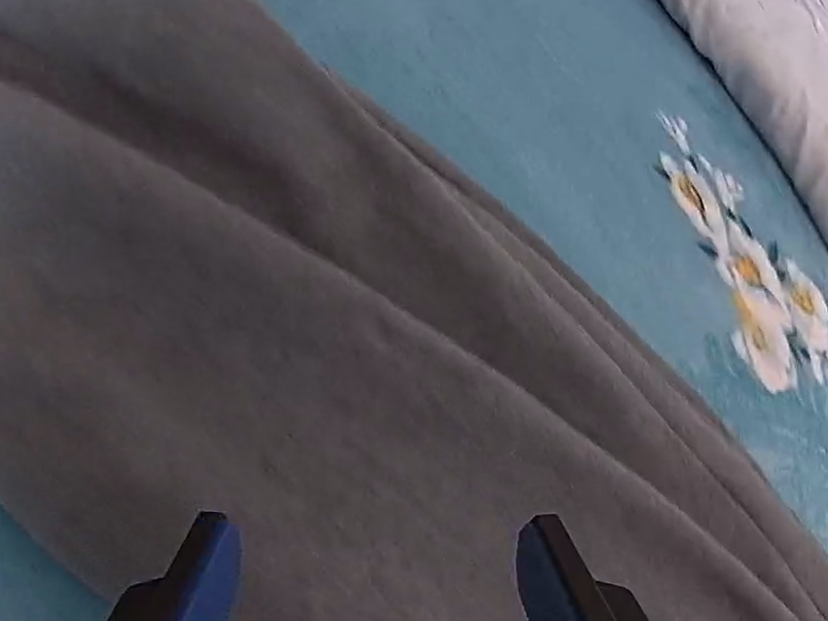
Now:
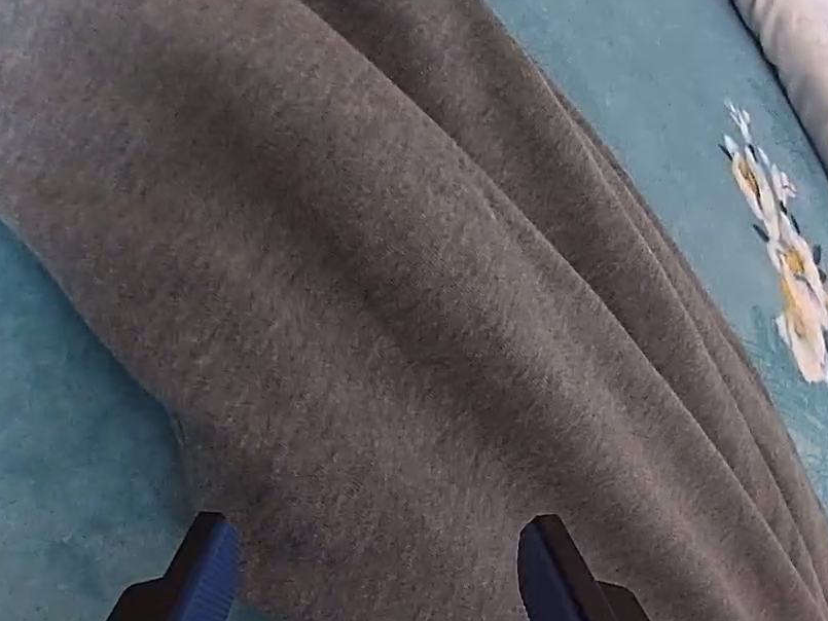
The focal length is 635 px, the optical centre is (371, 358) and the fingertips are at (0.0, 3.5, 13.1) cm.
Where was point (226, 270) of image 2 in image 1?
[147, 475]
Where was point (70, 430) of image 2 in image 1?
out of view
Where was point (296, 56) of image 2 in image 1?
[182, 231]
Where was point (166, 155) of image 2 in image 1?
[72, 378]
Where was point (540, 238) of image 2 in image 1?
[447, 344]
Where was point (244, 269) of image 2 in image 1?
[162, 470]
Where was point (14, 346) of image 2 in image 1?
out of view
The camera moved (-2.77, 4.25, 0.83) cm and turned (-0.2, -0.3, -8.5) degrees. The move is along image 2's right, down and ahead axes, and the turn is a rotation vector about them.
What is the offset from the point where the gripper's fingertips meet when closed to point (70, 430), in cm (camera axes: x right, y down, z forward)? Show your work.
Same point in image 1: out of view, so can't triangulate
Depth by eye ≈ 14.2 cm
Right of the camera ≈ -7.4 cm
Down from the camera ≈ 1.8 cm
From the fingertips = (right, down, depth) - fingertips = (-7.4, 1.8, 14.2) - (0.0, 3.5, 13.1) = (-7.4, -1.7, 1.1) cm
Would the fingertips close on that exact spot? no
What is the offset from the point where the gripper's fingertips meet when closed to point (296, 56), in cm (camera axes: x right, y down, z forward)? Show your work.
Same point in image 1: (182, 231)
Lens distortion: too large to triangulate
Depth by eye ≈ 14.0 cm
Right of the camera ≈ -1.8 cm
Down from the camera ≈ -7.3 cm
From the fingertips = (right, down, depth) - fingertips = (-1.8, -7.3, 14.0) - (0.0, 3.5, 13.1) = (-1.8, -10.8, 0.9) cm
Would the fingertips close on that exact spot? no
